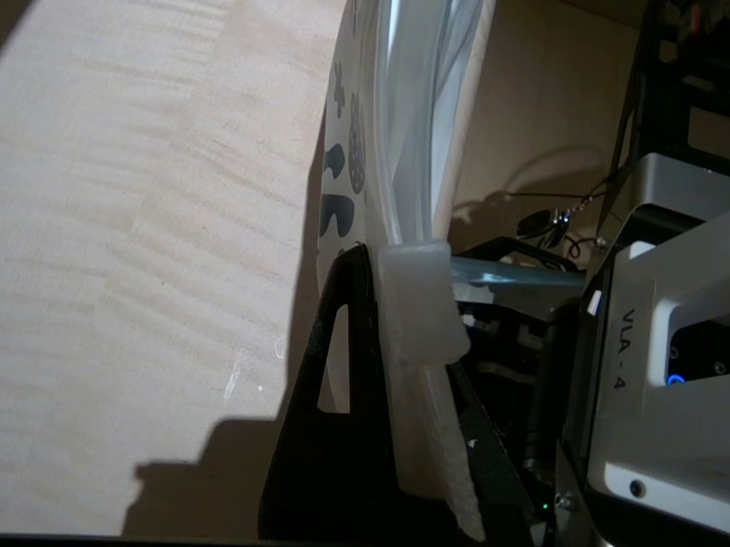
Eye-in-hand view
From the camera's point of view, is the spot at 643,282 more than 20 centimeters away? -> Yep
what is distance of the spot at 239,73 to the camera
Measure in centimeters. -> 21.9 centimeters
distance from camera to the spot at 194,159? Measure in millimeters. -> 201 millimeters
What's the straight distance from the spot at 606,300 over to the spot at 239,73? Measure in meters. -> 0.316 meters
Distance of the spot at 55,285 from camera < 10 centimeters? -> Nope
